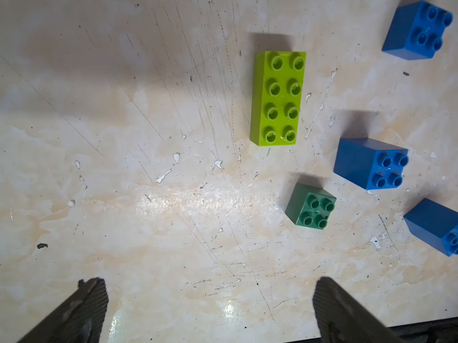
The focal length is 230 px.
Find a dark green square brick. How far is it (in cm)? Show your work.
Pixel: (310, 207)
Edges: (302, 225), (318, 188)
Span in pixels = √((318 − 302)² + (225 − 188)²) = 40 px
True span ≈ 3.5 cm
Distance from the camera = focal length × true span ÷ span in pixels = 230 × 3.5 ÷ 40 = 20.1 cm
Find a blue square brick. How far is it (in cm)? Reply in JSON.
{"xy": [371, 162], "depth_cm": 18.0}
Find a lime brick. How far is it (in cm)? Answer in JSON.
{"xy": [278, 66], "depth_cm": 15.8}
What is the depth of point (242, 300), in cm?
24.7
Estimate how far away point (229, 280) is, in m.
0.235
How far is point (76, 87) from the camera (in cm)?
15.7
